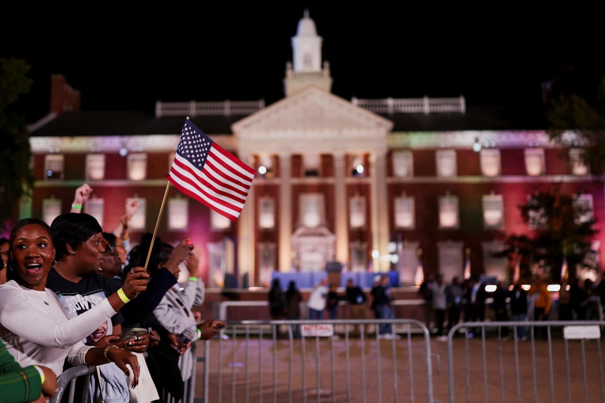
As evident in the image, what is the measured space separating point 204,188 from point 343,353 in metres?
9.16

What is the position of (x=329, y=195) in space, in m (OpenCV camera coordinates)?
(1.68, -0.39, 37.09)

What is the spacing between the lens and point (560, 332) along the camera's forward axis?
17766 millimetres

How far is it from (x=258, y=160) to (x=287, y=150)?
244cm

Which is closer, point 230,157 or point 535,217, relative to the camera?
point 230,157

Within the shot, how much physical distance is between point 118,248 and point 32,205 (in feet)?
114

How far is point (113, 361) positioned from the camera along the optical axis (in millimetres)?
3311

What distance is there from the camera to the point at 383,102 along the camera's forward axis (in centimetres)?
4044

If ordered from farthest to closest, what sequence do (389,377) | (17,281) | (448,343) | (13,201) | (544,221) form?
(544,221), (13,201), (389,377), (448,343), (17,281)

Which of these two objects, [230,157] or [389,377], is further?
[389,377]

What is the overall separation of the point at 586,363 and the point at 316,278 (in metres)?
20.6

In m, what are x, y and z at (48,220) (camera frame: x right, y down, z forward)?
(-15.75, 1.17, 36.47)

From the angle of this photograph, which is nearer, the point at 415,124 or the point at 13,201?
the point at 13,201

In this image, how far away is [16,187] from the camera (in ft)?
94.1

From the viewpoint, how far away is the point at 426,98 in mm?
40438

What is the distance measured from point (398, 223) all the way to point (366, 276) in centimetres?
631

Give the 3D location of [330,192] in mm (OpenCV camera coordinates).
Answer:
(1748, -598, 37188)

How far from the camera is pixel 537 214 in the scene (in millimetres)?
33344

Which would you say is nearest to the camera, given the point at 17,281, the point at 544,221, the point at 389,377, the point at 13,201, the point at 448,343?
the point at 17,281

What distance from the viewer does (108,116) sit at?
42312mm

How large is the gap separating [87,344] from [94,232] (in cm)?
73

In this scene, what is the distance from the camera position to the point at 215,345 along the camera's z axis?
1639 centimetres

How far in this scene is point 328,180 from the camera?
1475 inches
